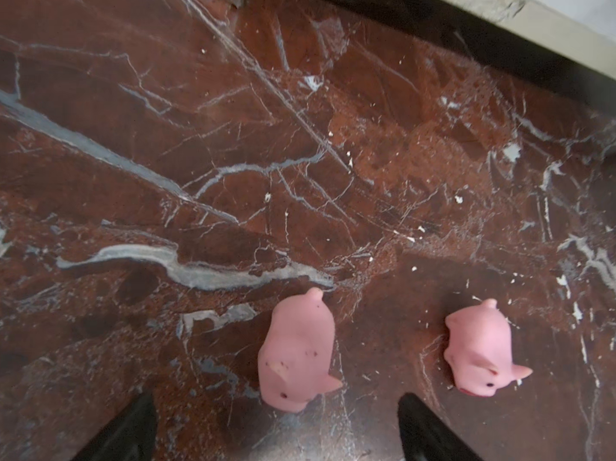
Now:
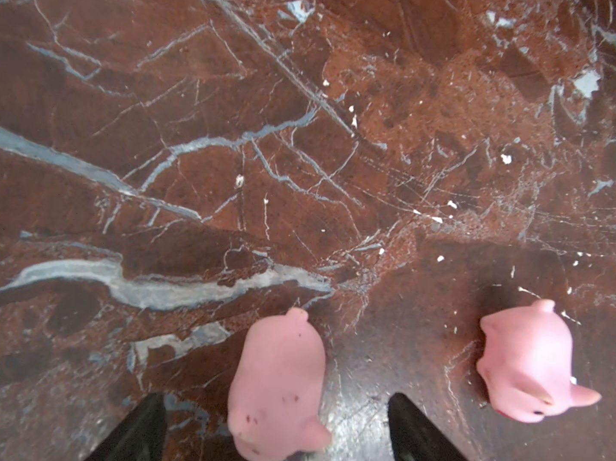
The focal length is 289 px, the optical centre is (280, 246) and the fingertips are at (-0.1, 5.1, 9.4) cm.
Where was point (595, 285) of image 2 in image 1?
[527, 299]
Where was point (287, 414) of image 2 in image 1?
[309, 365]
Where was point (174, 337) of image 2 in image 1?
[214, 312]
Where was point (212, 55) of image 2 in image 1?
[251, 106]
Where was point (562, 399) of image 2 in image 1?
[506, 372]
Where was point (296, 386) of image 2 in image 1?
[315, 345]
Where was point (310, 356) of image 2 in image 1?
[325, 323]
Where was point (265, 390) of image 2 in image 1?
[293, 344]
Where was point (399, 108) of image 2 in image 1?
[382, 156]
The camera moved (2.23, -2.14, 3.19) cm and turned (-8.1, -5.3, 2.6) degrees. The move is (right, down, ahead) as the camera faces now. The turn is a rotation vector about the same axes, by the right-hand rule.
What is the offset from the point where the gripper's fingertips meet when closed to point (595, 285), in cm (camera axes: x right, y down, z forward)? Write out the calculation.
Match in image 1: (527, 299)
Lens distortion: small, but non-square pixels can throw off triangulation
Depth ≈ 15.6 cm
Right of the camera ≈ 17.1 cm
Down from the camera ≈ 1.9 cm
Offset = (right, down, depth) − fingertips = (17.1, 1.9, 15.6) − (-0.1, 5.1, 9.4) = (17.2, -3.2, 6.2) cm
Between the fingers? no
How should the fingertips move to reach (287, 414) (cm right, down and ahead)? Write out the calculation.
Match in image 1: (309, 365)
Lens distortion: small
Corrected for the turn = (309, 365) rotated by (8.1, 5.3, -2.6) degrees = (339, 319)
Parallax in y = 319 − 414 = -95 px
Pixels from centre = 319 − 246 = 73 px
Depth = (focal length × move down − pixels from centre × move ahead) / parallax = (289 × (-2.14) − 73 × 3.19) / (-95) = (-618.46 − 232.87) / (-95) = -851.33 / (-95) = 9.0 cm
Right of the camera ≈ 0.2 cm
Down from the camera ≈ 4.9 cm
Offset = (right, down, depth) − fingertips = (0.2, 4.9, 9.0) − (-0.1, 5.1, 9.4) = (0.3, -0.2, -0.4) cm
Between the fingers? yes
